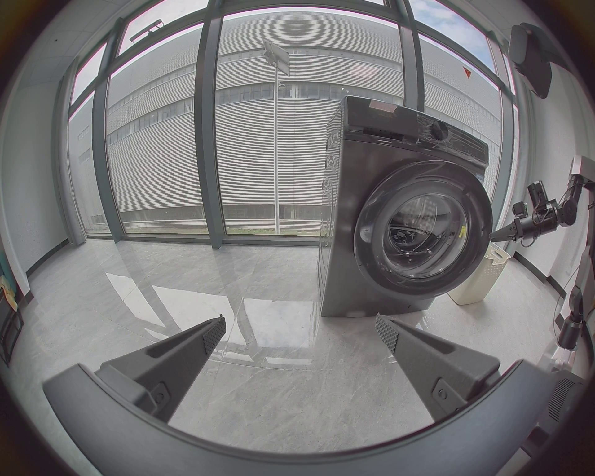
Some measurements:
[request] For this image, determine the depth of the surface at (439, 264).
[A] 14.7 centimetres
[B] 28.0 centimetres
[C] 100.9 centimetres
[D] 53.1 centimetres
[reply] [D]
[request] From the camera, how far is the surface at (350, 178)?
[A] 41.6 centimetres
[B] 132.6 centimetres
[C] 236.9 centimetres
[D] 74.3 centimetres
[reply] [A]
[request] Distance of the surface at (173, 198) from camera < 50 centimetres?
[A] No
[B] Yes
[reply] [A]
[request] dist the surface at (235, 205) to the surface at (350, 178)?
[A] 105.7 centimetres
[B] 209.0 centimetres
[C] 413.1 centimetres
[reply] [A]
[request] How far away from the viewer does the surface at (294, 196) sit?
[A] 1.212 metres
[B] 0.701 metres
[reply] [A]
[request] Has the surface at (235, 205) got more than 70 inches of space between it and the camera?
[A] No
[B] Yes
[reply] [A]
